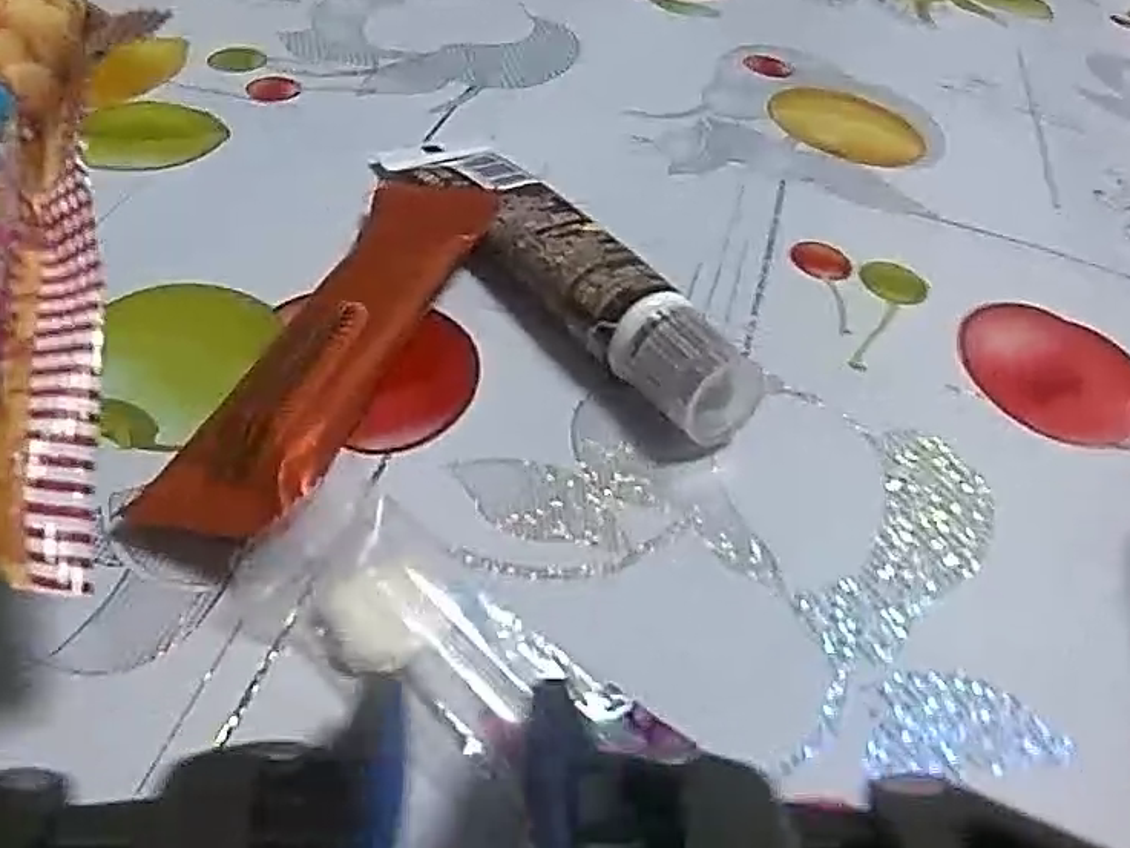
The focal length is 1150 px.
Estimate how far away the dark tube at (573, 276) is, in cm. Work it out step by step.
Actual span ≈ 2.3 cm
Endpoints: (542, 312), (611, 233)
Span in pixels = sqrt((611 - 542)^2 + (312 - 233)^2) = 105 px
Distance = focal length * actual span / span in pixels = 1150 * 2.3 / 105 = 25.2 cm
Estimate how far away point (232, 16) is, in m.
0.39
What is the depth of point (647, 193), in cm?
30.5
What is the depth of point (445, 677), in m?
0.18
